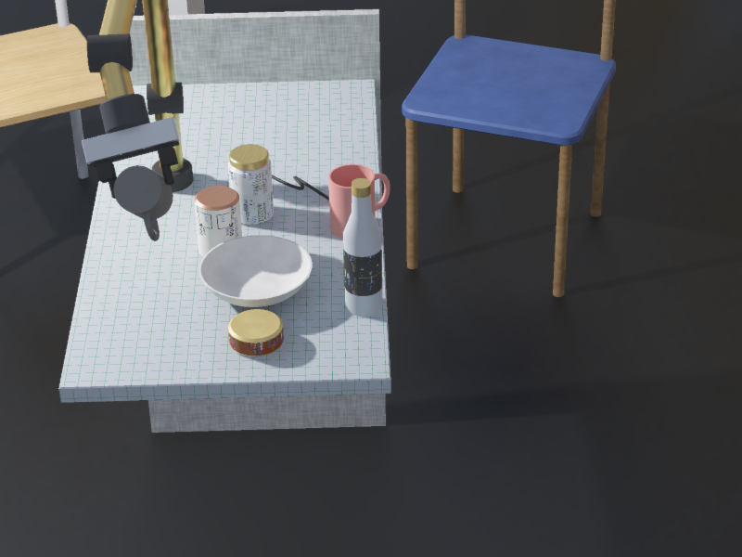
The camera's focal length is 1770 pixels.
- Tell me if the bottle at (363, 254) is wider than 0.03 m.
- yes
- gripper aperture needed for the can at (256, 332)?
- 0.08 m
